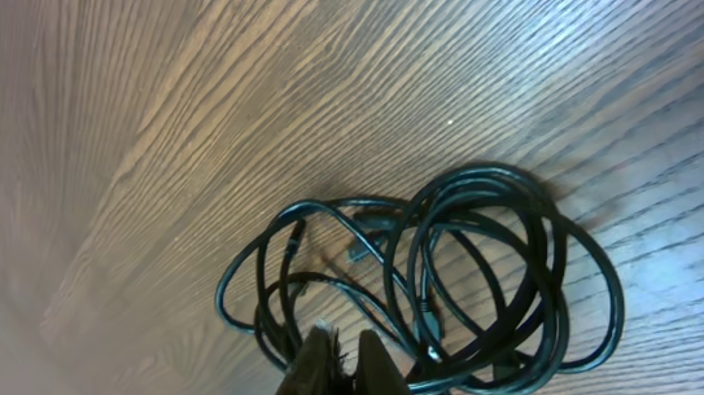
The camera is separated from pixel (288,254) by 0.290 metres.
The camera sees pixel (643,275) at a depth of 0.183 metres.
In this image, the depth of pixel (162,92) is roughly 0.303 metres.
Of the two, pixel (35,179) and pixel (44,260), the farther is pixel (44,260).
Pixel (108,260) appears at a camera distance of 0.491 metres.
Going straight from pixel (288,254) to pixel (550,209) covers 0.172 metres.
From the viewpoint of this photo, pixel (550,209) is 0.181 metres away.
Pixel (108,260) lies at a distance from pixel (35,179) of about 0.132 metres.
